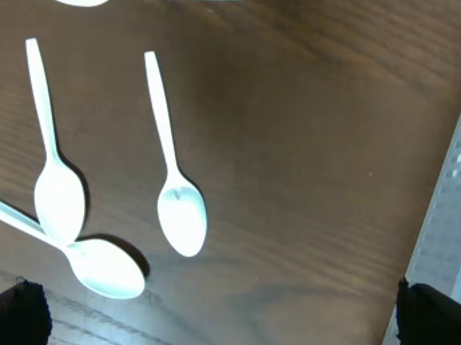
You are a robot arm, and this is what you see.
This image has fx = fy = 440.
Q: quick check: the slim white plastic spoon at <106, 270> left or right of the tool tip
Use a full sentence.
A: The lateral correction needed for the slim white plastic spoon at <106, 270> is to the left.
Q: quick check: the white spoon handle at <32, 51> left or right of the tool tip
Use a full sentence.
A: The lateral correction needed for the white spoon handle at <32, 51> is to the left.
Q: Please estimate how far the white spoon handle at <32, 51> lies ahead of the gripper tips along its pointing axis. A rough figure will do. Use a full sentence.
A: To be level with the white spoon handle at <32, 51>, the gripper must still advance 0.28 meters.
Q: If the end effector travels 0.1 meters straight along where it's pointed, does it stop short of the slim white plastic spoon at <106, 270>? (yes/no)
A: yes
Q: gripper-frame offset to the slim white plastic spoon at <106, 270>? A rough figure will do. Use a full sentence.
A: It's 0.09 meters left, 0.16 meters down and 0.19 meters forward in the gripper's frame.
